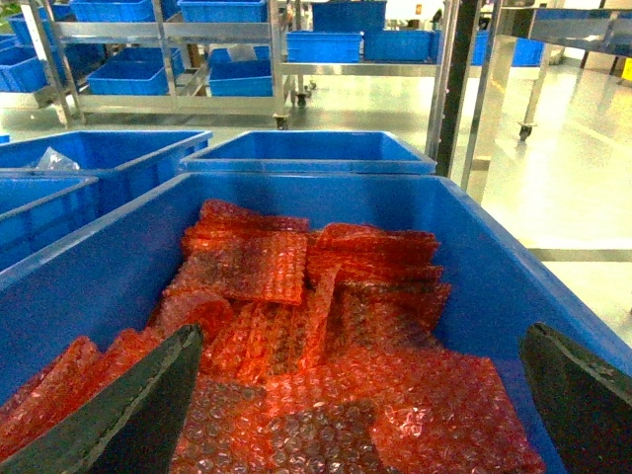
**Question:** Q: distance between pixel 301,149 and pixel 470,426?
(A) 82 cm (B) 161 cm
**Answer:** A

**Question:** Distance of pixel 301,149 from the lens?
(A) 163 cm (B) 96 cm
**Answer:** B

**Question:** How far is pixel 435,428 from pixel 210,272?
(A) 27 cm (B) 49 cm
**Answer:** A

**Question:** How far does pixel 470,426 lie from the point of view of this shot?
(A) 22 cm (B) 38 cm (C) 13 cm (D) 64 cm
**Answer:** A

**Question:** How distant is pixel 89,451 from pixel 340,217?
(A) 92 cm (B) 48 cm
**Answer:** B

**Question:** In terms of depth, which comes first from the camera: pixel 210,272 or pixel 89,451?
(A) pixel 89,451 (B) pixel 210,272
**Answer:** A

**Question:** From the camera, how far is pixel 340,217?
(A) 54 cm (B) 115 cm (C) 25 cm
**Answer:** A

